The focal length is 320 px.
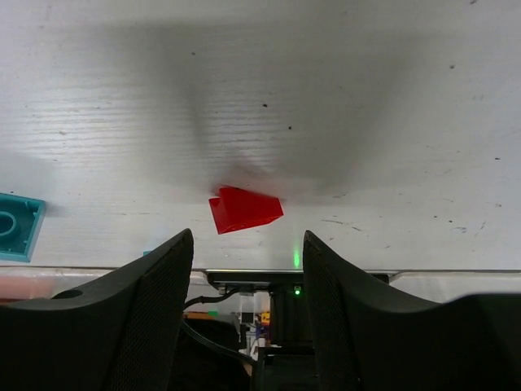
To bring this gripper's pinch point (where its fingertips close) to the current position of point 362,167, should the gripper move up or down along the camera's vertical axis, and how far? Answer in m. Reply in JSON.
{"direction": "up", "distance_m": 0.031}

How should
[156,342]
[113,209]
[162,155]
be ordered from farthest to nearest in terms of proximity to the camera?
[113,209] → [162,155] → [156,342]

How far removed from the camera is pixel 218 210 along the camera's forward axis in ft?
0.517

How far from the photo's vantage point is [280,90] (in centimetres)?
9.6

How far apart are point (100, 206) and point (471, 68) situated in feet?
0.603

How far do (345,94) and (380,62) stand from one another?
14 mm

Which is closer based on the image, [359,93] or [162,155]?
[359,93]

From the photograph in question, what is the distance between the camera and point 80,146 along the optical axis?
12.5 centimetres

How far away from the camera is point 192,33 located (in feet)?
0.256

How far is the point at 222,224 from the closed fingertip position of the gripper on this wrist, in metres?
0.015

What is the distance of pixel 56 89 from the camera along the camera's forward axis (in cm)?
9.6

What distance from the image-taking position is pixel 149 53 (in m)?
0.084

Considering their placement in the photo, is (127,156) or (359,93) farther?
(127,156)

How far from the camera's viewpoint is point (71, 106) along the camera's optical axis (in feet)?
0.339

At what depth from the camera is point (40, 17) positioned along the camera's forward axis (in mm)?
75

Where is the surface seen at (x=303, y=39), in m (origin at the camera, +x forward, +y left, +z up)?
(0.079, -0.011, 0.040)

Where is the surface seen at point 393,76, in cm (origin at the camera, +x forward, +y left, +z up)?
(8.9, -3.8, 3.5)

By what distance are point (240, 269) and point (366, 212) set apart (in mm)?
196

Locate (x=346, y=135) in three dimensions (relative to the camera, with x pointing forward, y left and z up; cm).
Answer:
(11.6, -3.1, 2.4)

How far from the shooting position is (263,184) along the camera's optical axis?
153 millimetres

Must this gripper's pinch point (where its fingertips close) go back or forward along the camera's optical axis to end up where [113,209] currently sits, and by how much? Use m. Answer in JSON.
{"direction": "forward", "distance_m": 0.038}

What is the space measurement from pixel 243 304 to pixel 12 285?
42.5 cm

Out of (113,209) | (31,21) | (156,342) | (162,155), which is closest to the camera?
(31,21)

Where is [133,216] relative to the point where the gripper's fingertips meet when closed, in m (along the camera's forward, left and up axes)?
(0.046, 0.072, 0.007)

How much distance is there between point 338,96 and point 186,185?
0.287 ft

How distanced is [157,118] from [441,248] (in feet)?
0.779
